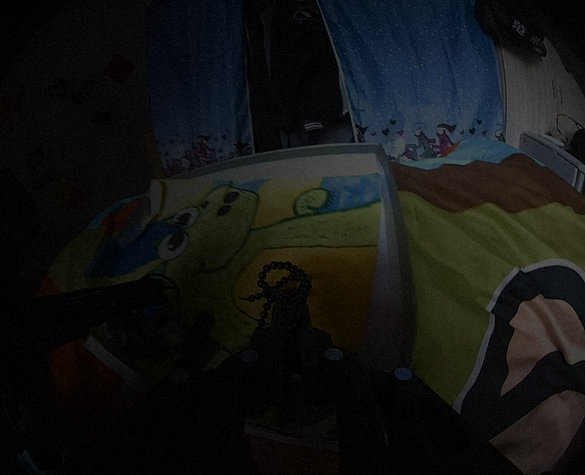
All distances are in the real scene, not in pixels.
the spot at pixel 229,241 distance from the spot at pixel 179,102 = 42.5 in
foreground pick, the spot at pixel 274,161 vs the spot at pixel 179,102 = The spot at pixel 274,161
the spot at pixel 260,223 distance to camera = 8.9 in
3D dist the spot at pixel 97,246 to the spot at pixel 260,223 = 17.2 in
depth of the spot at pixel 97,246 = 14.8 in
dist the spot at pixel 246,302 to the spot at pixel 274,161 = 6.7 in
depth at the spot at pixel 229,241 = 8.8 in
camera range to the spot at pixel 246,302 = 6.9 in
